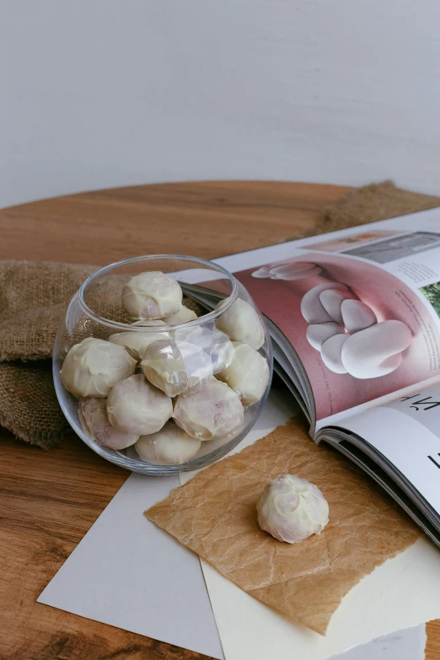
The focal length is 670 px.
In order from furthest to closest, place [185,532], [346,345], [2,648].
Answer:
[346,345]
[185,532]
[2,648]

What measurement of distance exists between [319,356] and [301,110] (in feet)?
4.83

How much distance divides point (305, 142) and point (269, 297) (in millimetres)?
1395

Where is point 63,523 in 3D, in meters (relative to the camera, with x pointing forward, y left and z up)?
(0.53, 0.12, -0.15)

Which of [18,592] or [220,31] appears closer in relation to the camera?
[18,592]

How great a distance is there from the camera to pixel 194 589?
470 mm

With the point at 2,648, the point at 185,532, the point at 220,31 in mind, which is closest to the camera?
the point at 2,648

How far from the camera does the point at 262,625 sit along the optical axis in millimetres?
439

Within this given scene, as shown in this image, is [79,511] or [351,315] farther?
[351,315]

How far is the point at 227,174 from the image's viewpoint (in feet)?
6.71

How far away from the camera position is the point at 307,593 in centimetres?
46

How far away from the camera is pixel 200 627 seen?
17.4 inches

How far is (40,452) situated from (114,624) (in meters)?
0.21

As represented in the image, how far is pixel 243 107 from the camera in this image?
6.38ft

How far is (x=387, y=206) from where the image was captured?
1.09m

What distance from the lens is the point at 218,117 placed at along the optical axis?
1967 mm

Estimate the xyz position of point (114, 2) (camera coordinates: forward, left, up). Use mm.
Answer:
(1795, 283, 879)

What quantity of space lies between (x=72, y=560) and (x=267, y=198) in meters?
0.77

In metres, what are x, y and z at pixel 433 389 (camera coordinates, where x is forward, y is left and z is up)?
(0.64, -0.20, -0.06)

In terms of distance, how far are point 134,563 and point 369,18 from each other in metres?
1.72

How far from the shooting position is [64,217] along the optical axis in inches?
42.1

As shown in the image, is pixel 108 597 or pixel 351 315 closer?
pixel 108 597

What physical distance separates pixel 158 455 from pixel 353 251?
0.38m
